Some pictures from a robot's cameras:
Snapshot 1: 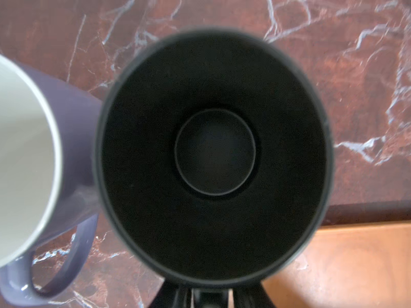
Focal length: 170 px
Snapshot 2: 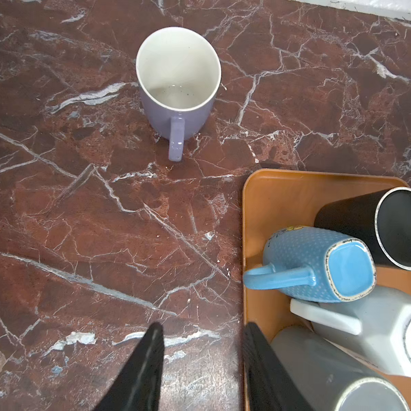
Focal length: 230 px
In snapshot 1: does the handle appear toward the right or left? left
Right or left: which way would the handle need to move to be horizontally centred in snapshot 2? left
